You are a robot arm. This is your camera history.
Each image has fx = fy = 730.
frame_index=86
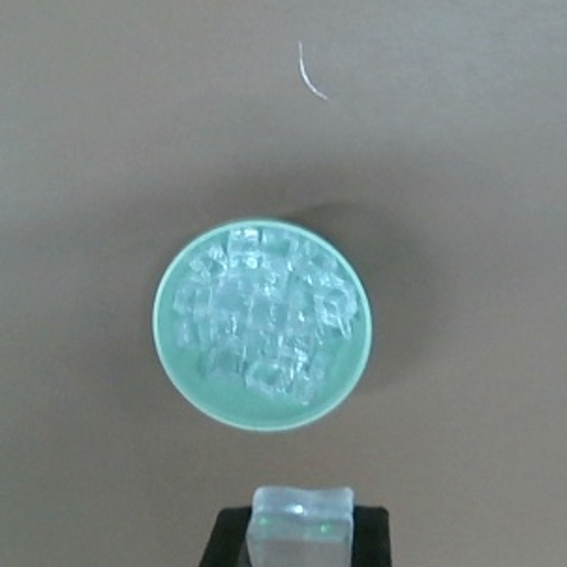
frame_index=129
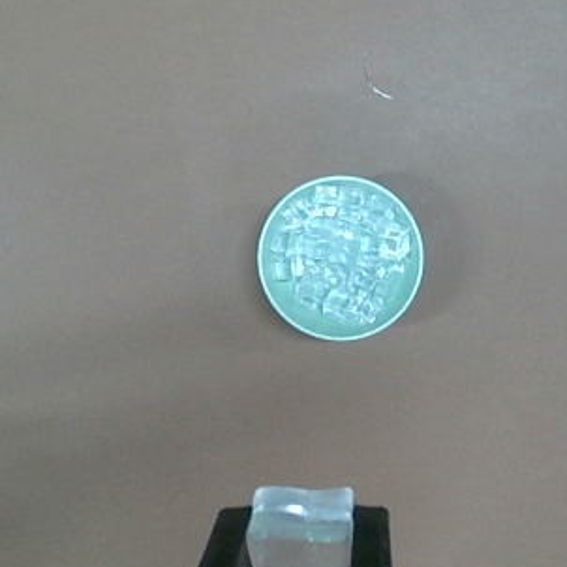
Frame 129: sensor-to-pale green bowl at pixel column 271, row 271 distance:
596 mm
